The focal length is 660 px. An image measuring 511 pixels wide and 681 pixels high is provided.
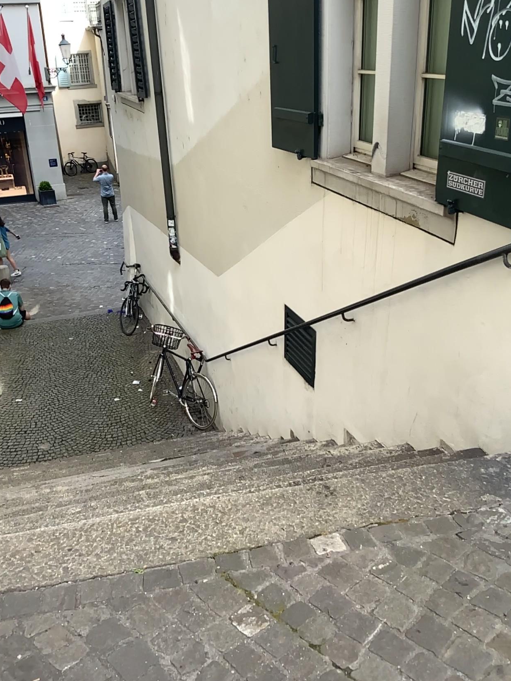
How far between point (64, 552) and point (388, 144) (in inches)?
102

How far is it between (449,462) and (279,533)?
0.82m

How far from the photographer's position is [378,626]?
6.04 feet

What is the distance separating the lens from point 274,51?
4021mm

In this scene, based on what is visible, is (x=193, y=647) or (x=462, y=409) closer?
(x=193, y=647)

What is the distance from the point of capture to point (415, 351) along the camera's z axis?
344cm

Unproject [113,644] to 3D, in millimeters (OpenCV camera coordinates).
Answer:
(-391, 836, 1828)

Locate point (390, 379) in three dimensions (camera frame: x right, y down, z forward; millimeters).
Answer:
(771, 219, 3753)

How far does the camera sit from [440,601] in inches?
75.6

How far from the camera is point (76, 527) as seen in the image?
7.54 ft

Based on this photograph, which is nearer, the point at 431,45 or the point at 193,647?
the point at 193,647

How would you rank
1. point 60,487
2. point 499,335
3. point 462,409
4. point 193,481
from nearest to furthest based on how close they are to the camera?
point 499,335 → point 462,409 → point 193,481 → point 60,487

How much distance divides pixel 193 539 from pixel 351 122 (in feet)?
9.30

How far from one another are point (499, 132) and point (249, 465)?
210 centimetres

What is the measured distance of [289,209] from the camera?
4627 millimetres

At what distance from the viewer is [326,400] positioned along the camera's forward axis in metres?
4.68

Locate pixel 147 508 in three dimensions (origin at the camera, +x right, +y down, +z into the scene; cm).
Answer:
(-41, 63, 249)

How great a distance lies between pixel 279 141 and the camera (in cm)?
422

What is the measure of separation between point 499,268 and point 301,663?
172 cm

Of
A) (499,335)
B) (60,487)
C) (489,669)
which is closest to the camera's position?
(489,669)

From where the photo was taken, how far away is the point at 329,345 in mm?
4509

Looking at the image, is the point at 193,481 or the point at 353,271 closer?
the point at 193,481

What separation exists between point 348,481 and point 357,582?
1.85 feet
